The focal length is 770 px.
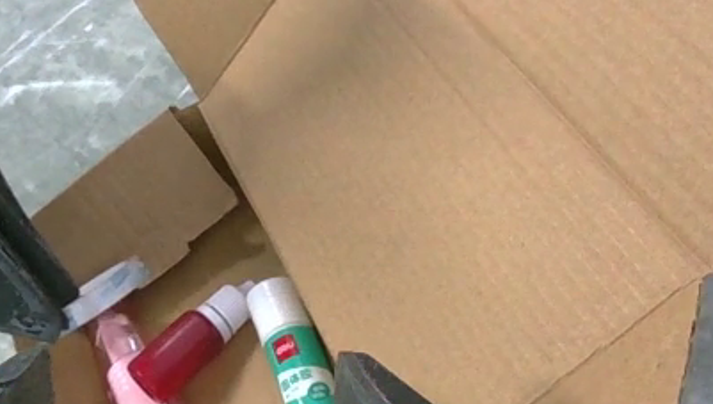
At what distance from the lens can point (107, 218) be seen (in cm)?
30.0

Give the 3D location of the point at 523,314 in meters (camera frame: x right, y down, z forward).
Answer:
(0.042, 0.029, 0.204)

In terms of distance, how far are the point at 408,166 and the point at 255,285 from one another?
0.273ft

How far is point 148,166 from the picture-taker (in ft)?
0.987

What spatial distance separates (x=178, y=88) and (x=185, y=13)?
0.340 feet

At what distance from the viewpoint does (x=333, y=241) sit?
24.4 centimetres

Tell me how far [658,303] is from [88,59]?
0.340 meters

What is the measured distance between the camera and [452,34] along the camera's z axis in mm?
235

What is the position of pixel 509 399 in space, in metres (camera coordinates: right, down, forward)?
(0.038, 0.050, 0.200)

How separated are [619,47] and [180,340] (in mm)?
174

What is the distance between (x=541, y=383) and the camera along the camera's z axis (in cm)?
19.6

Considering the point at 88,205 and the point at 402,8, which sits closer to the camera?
the point at 402,8

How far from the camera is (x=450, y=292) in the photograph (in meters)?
0.218

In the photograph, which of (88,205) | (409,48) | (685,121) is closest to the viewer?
(685,121)

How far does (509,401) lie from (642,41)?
0.093 m

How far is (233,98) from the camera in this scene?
281mm

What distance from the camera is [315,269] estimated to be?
246 millimetres

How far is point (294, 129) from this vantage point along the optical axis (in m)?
0.262

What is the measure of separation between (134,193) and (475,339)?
155mm

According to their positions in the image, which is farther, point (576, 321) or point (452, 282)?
point (452, 282)

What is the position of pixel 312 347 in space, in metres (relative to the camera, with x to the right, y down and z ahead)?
(-0.016, 0.051, 0.267)

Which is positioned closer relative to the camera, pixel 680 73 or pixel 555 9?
pixel 680 73

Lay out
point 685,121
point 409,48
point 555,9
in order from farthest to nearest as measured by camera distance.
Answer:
point 409,48, point 555,9, point 685,121
